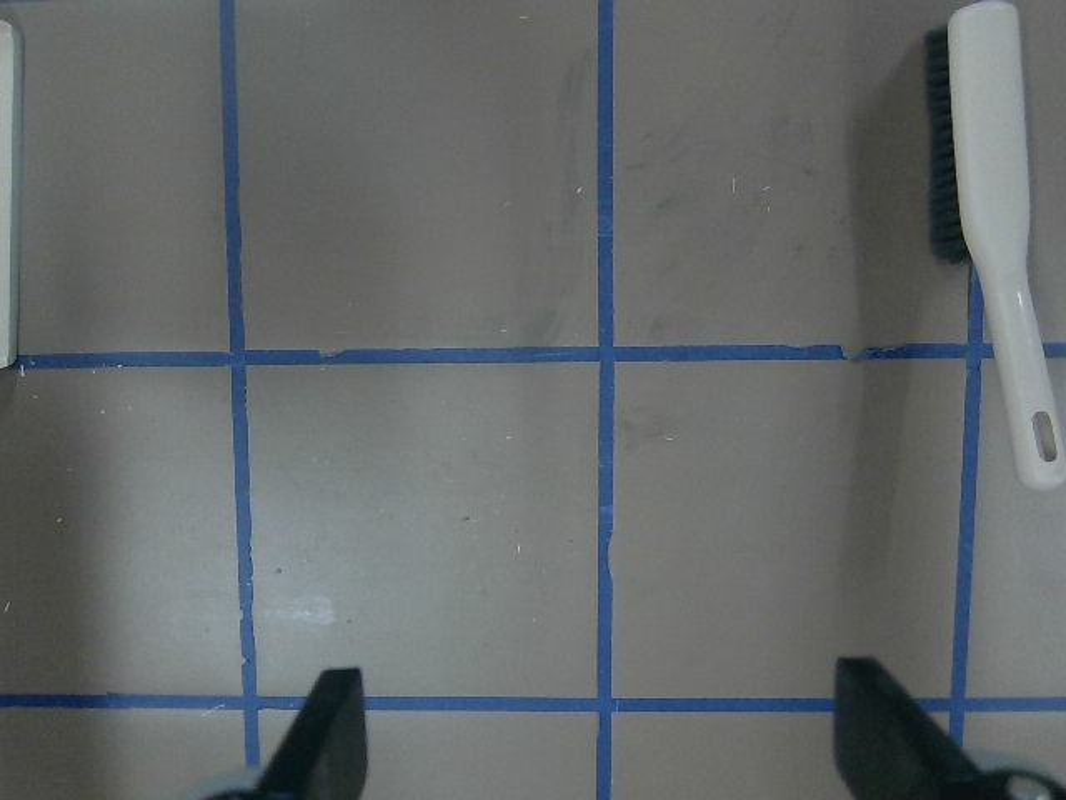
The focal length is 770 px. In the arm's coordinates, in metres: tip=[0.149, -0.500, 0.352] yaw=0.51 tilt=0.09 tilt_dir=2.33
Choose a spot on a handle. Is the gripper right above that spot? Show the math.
Handle: pixel (1035, 424)
Where the gripper would land: (571, 478)
Error right in the image ≈ 0.252 m
Error up in the image ≈ 0.035 m
Image right, in the arm's axes = (cos(yaw), sin(yaw)) = (cos(0.51), sin(0.51)) = (0.873, 0.488)
Image up, in the arm's axes = (-sin(yaw), cos(yaw)) = (-0.488, 0.873)
Move = error right × image right + error up × image up = 0.252 × (0.873, 0.488) + 0.035 × (-0.488, 0.873) = (0.203, 0.154) m
New position = tip + move = (0.149, -0.500) + (0.203, 0.154) = (0.352, -0.346) m
Distance to move = √(0.203² + 0.154²) = 0.255 m
Lined up (within 0.02 m)? 0.255 ≥ 0.02, so no
